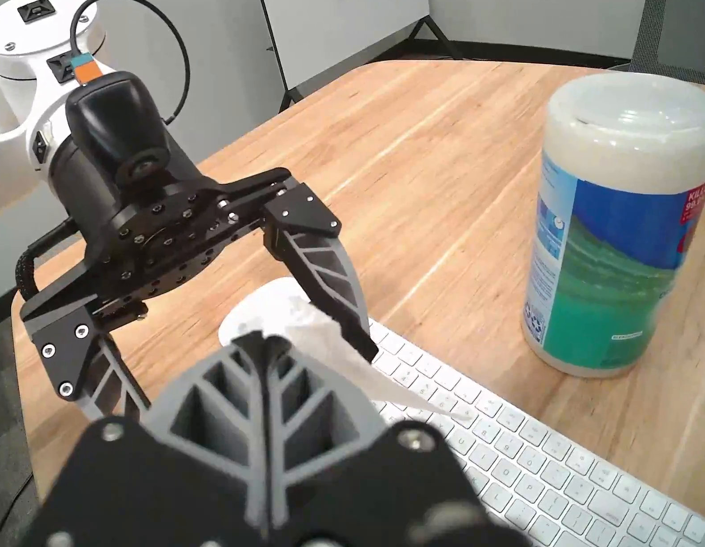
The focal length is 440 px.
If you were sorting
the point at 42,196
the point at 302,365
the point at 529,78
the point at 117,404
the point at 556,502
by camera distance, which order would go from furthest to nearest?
the point at 42,196 → the point at 529,78 → the point at 556,502 → the point at 117,404 → the point at 302,365

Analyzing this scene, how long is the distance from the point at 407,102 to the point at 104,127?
0.73 meters

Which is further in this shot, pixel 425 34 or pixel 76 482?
pixel 425 34

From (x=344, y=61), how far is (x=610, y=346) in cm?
230.2

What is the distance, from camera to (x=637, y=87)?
0.866 feet

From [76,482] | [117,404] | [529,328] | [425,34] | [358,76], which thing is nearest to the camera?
[76,482]

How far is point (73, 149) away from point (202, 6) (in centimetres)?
197.5

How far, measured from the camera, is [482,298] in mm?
446

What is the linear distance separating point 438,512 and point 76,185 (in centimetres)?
19.8

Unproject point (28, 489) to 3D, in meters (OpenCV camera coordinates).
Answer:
(-0.949, 0.686, 1.101)

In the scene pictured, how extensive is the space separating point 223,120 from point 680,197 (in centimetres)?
209.9

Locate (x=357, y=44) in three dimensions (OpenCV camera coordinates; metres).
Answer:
(0.060, -1.214, 2.212)

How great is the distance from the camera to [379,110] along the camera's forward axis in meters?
0.79

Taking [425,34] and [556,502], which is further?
[425,34]

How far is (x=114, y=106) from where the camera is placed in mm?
144

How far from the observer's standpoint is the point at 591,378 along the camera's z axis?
36.9 cm

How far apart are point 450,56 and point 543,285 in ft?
8.80

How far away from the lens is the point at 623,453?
32.2 cm

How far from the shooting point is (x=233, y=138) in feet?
6.96

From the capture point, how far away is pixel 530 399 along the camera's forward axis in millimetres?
367

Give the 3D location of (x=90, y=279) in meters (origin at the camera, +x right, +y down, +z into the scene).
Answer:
(-0.115, 0.004, 0.174)

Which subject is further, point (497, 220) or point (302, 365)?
point (497, 220)

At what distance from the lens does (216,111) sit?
1.98 meters
